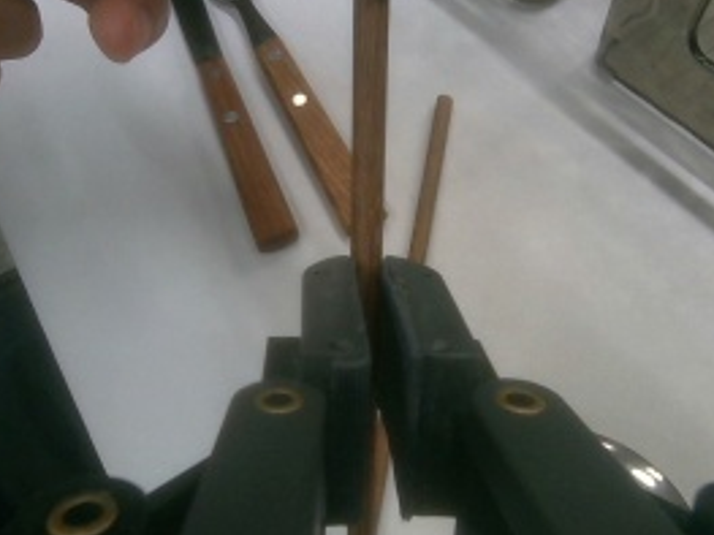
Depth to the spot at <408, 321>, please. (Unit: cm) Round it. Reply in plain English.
Measured from the camera, the spot at <408, 321> is 8 centimetres away.
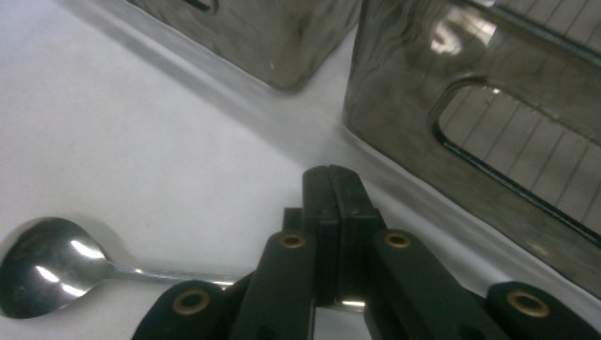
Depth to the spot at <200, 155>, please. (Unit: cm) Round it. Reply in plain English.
Measured from the camera, the spot at <200, 155> is 14 centimetres away.
